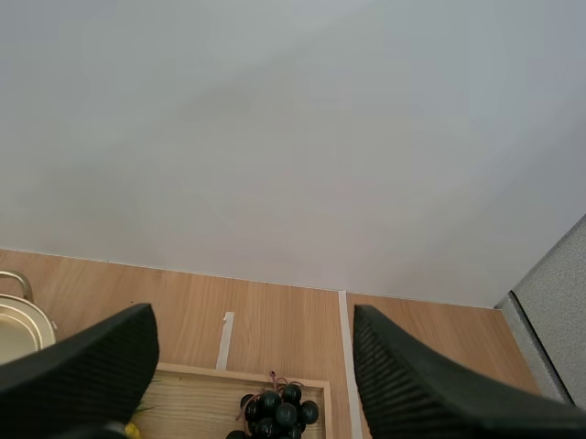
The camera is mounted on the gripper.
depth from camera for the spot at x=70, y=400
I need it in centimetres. 7.3 centimetres
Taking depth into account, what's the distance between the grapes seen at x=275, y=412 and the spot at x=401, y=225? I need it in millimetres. 262 millimetres
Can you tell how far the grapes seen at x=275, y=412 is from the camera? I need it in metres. 0.354 metres
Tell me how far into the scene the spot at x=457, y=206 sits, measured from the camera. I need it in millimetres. 426 millimetres
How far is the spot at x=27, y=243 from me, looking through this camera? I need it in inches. 19.2 inches
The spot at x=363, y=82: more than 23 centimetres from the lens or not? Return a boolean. true
